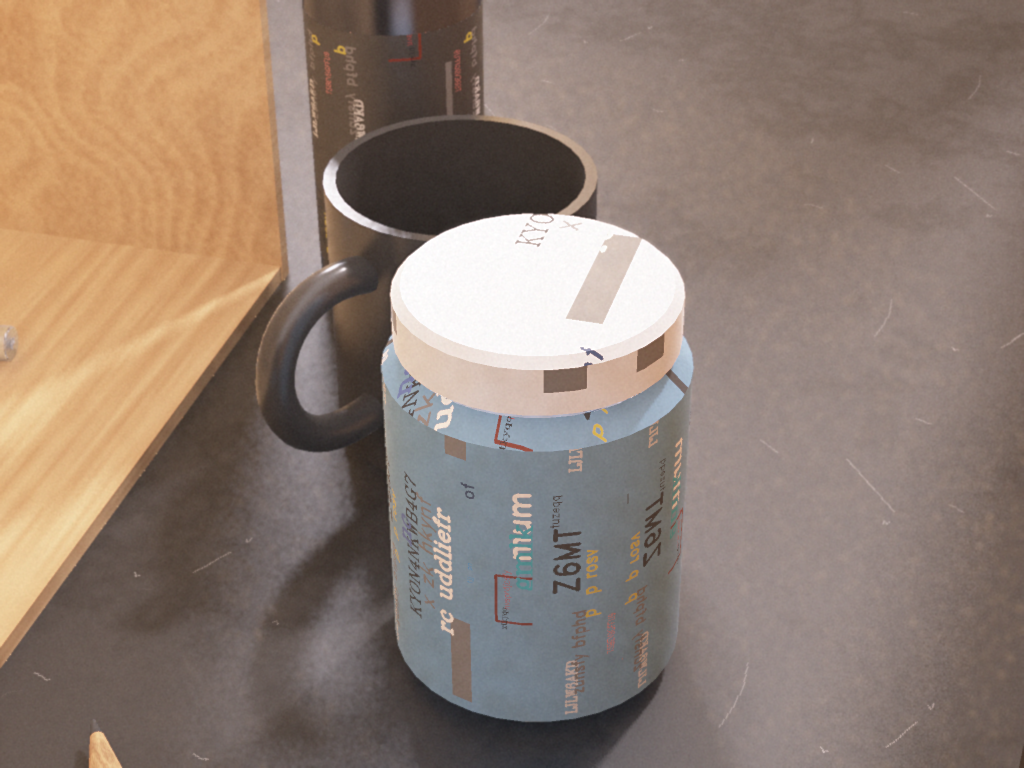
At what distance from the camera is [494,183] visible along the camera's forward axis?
1.716 feet

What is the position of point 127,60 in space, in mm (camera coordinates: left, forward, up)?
(116, 559, 98)

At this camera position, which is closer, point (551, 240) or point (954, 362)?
point (551, 240)

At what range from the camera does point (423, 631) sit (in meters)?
0.417

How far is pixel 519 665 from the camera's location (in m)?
0.407

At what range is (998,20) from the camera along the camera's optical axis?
0.758 metres

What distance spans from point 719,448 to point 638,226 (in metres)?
0.127

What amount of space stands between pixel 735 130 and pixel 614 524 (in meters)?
0.317

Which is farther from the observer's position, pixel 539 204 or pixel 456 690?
pixel 539 204

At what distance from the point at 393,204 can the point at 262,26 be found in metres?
0.070

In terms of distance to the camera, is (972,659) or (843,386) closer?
(972,659)

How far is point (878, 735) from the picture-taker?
0.420 m

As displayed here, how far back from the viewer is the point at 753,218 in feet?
2.037

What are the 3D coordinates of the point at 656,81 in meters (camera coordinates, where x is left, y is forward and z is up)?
(-0.056, 0.711, 0.116)

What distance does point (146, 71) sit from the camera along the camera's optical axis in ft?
1.835

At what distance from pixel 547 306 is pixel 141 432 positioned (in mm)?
172

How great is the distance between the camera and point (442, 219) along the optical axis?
20.87 inches

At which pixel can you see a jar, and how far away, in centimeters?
(537,464), 37.6 centimeters
